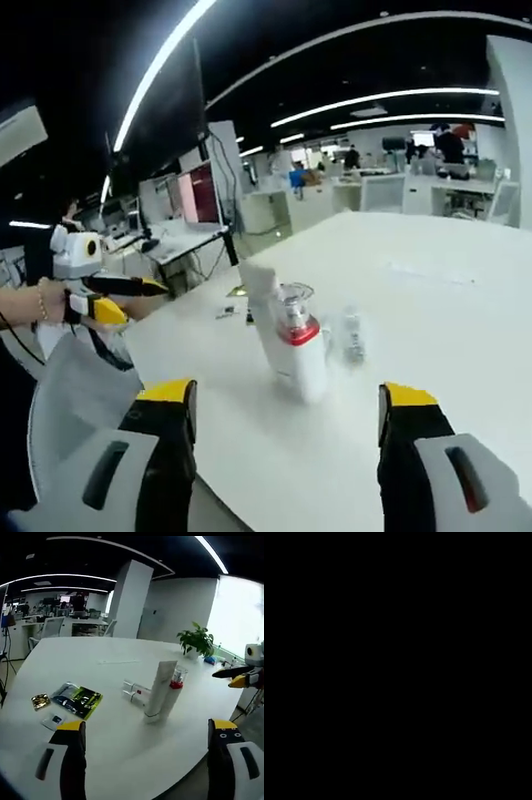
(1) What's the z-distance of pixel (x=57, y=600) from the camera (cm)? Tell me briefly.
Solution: The depth at pixel (x=57, y=600) is 372.6cm.
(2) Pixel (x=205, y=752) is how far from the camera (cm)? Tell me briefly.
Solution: Pixel (x=205, y=752) appears at a camera distance of 20.4cm.
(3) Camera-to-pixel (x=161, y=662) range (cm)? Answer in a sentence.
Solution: From the look of it, pixel (x=161, y=662) is 21.9cm from the camera.
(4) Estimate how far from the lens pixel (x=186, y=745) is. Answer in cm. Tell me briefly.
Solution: The depth of pixel (x=186, y=745) is 23.4cm.
